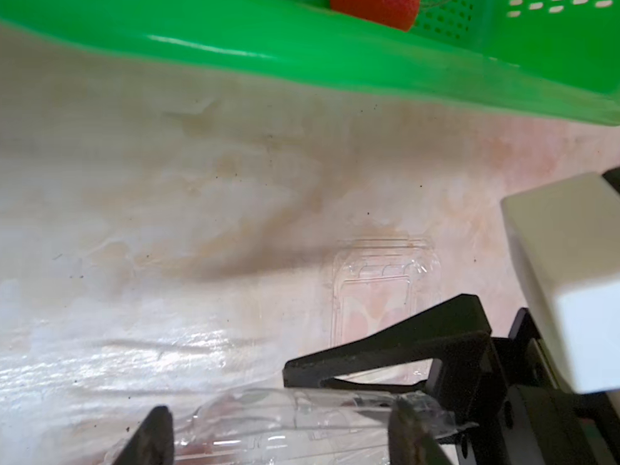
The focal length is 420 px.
Query: Which has the lower depth value, point (570, 300) or point (556, 10)? Answer in a sentence.
Result: Of point (570, 300) and point (556, 10), nearest the camera position is point (570, 300).
Query: Less than 10 cm between the lens and point (339, 122)? (Y/N)
Result: N
Query: From where this photo was taken, how far away is point (67, 86) in cm? Answer in a sentence.
Result: Point (67, 86) lies at roughly 14.4 cm from the camera.
